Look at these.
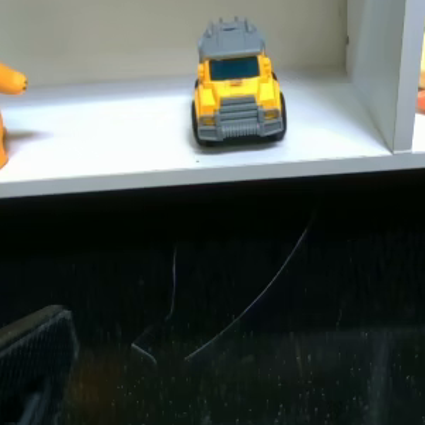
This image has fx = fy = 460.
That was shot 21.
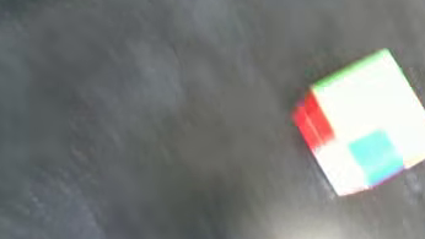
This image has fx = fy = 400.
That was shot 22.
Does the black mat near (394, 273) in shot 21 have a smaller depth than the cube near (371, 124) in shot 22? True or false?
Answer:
false
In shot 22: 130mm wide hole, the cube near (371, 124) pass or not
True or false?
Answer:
true
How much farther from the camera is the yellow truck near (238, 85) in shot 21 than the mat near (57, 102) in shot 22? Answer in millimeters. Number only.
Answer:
64
